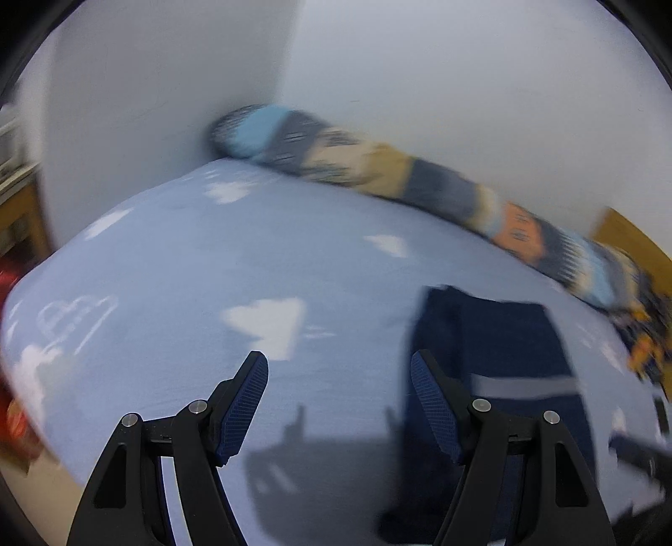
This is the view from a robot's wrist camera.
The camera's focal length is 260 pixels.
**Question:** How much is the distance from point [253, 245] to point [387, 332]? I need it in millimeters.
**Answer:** 232mm or so.

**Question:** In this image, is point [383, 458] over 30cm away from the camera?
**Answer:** no

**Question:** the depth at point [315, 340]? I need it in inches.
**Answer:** Approximately 10.8in.

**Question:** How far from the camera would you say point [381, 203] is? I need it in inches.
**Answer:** Somewhere near 25.3in.

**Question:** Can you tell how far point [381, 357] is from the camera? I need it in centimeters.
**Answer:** I'd say 27.7cm.

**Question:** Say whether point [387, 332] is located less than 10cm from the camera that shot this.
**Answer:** no

